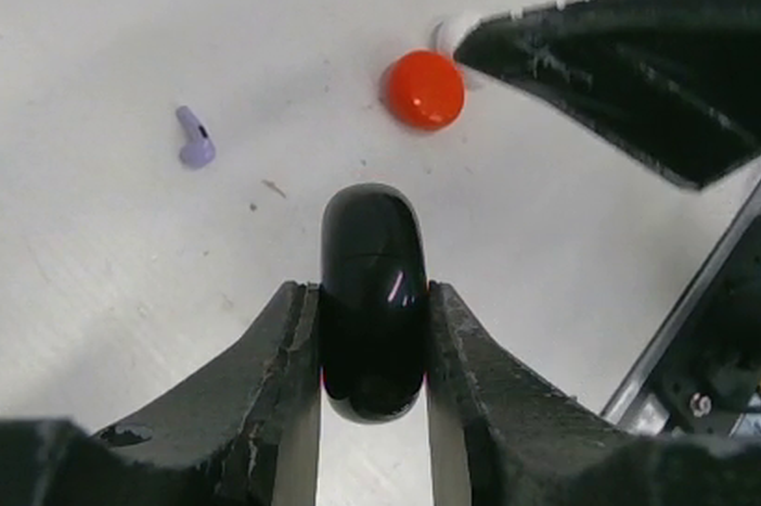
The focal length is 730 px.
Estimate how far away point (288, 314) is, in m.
0.120
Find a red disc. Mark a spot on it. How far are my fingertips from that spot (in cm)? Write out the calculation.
Where the fingertips would meet: pixel (376, 299), depth ≈ 14.9 cm
Red disc: pixel (425, 88), depth ≈ 43.0 cm
Forward = object depth - fingertip depth = 43.0 - 14.9 = 28.1 cm
Right of the fingertips ≈ 2.9 cm
Down from the fingertips ≈ -9.1 cm
Straight-line distance = sqrt(forward^2 + right^2 + down^2) = sqrt(28.1^2 + 2.9^2 + (-9.1)^2) = 29.7 cm
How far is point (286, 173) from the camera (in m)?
0.395
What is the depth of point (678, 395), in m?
0.478
